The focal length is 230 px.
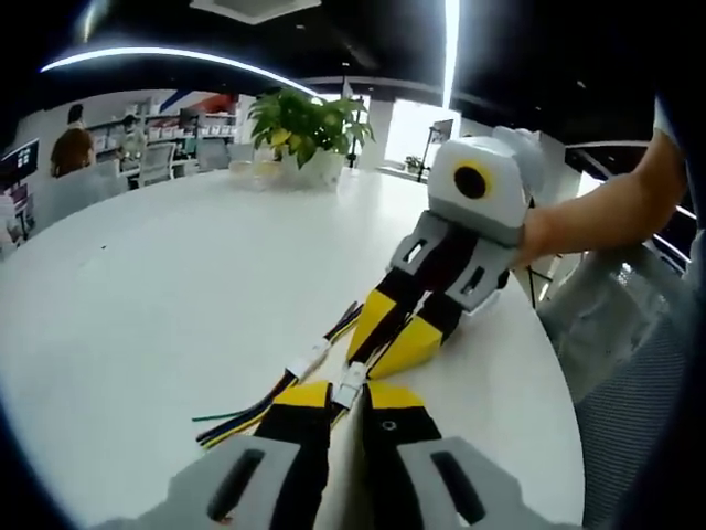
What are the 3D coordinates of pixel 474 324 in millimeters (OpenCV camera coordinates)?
(121, 47, 199)

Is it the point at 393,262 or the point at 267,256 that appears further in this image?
the point at 267,256

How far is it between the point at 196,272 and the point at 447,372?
24.3cm

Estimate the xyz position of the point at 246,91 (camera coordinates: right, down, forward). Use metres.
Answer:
(-2.782, -4.961, 4.329)

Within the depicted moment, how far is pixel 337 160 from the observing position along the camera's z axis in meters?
0.611

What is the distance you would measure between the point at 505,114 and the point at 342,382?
5672 millimetres

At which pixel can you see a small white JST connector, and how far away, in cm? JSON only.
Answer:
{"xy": [350, 385], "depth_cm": 12.2}

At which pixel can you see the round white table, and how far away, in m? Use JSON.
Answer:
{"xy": [166, 298], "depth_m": 0.158}

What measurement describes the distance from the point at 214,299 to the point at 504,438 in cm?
24.1

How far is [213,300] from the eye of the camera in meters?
0.171

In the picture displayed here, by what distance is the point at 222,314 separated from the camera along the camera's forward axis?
0.525 ft

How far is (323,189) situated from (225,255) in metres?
0.473

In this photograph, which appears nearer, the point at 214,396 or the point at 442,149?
the point at 214,396

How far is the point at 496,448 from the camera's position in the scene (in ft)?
0.291

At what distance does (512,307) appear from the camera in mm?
238

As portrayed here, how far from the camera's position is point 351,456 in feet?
0.291

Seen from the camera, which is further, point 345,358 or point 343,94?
point 343,94

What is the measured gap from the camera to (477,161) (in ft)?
0.387

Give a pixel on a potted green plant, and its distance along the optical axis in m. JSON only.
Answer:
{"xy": [306, 130], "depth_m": 0.531}

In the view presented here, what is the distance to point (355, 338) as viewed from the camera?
143 mm

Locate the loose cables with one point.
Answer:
(265,403)
